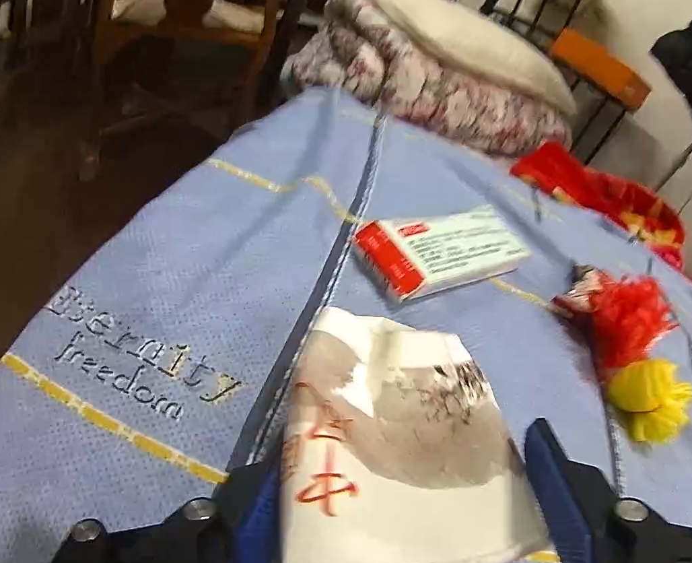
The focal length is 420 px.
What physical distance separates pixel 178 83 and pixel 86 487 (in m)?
1.729

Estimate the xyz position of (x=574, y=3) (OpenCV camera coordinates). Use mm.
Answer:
(901, -1245, 1291)

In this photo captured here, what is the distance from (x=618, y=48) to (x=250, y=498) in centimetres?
191.9

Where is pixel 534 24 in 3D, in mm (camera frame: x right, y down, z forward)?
(700, -1071, 1318)

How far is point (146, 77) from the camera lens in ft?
4.651

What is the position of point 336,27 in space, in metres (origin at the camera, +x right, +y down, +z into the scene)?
(-0.052, -0.676, 0.957)

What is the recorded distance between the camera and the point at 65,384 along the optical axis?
0.384 ft

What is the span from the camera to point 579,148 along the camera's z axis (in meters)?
1.428

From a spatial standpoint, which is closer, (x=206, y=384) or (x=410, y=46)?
(x=206, y=384)

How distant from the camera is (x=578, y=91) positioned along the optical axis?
1386 mm

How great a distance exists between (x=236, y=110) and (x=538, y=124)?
842mm

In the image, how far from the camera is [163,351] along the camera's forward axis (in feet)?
0.462

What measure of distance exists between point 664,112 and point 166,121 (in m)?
1.750

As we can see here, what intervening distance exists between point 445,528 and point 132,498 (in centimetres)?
9.1

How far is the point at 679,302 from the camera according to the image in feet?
1.119

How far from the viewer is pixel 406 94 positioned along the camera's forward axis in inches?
31.87

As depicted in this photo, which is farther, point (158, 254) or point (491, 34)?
point (491, 34)

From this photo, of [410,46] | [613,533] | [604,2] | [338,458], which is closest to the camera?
[613,533]

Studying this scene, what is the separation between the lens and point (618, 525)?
0.057 metres

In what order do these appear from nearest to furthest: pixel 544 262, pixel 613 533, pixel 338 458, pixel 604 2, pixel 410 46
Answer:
pixel 613 533 < pixel 338 458 < pixel 544 262 < pixel 410 46 < pixel 604 2

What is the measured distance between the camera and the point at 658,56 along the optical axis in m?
0.602

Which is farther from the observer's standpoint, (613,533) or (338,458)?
(338,458)

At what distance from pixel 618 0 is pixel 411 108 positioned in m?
1.359
